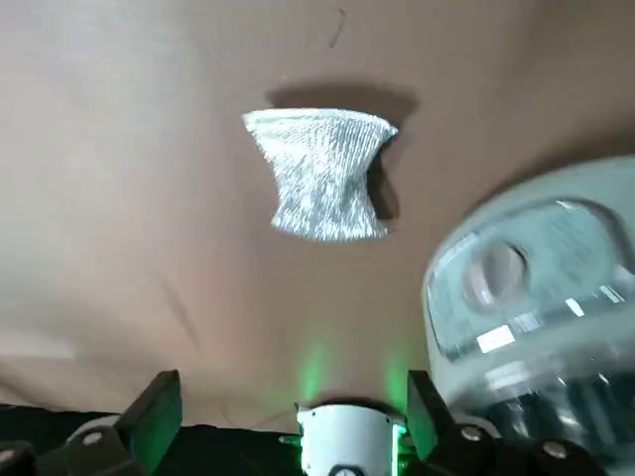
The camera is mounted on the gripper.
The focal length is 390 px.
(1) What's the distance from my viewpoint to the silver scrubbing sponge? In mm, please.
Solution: The depth is 244 millimetres.
